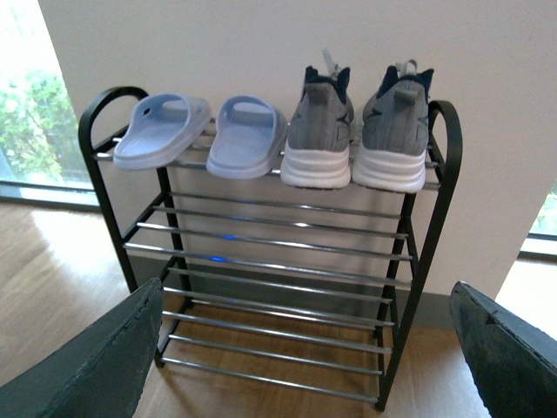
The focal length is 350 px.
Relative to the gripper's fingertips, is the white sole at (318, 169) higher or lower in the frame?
Higher.

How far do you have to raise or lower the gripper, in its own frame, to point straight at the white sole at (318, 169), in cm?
7.8cm down.

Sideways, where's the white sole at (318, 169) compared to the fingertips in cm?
3.4cm to the right.

